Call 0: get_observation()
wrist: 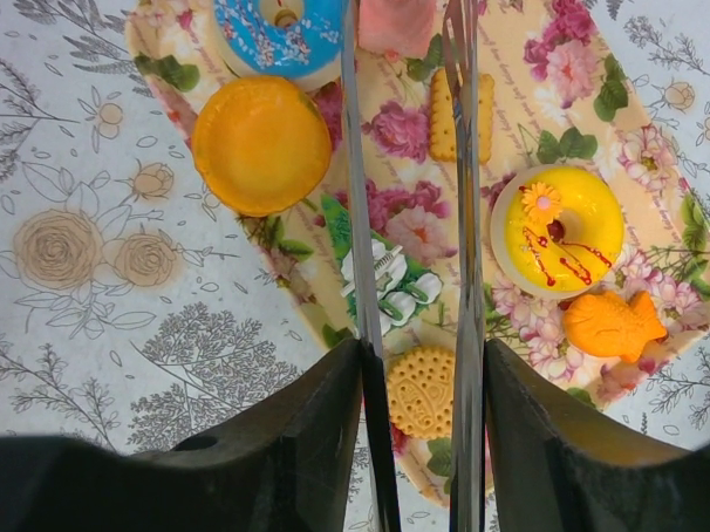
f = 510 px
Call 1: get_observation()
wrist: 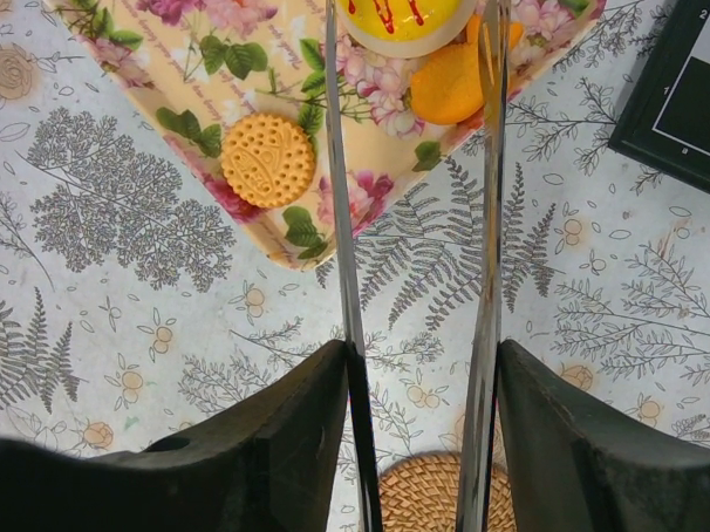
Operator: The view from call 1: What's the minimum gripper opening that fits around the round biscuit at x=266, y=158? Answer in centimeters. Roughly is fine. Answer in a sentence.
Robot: The round biscuit at x=266, y=158 has a width of 5 cm.
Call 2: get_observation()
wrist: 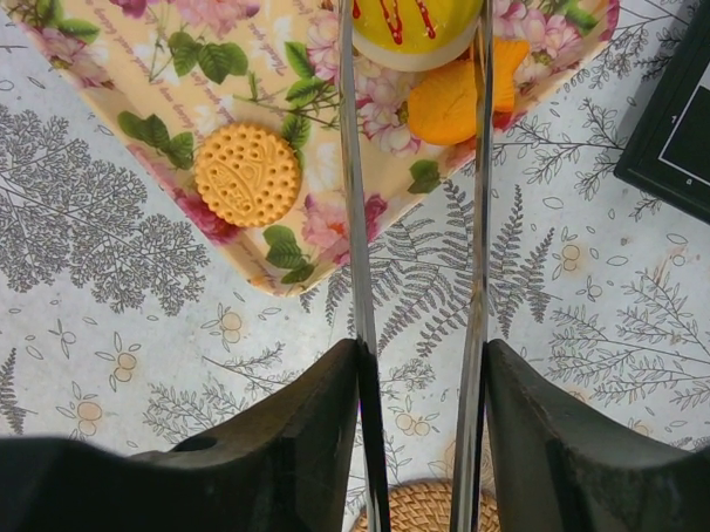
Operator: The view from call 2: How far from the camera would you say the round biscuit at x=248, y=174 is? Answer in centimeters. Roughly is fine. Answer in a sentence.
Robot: The camera's distance to the round biscuit at x=248, y=174 comes out to 23 cm.
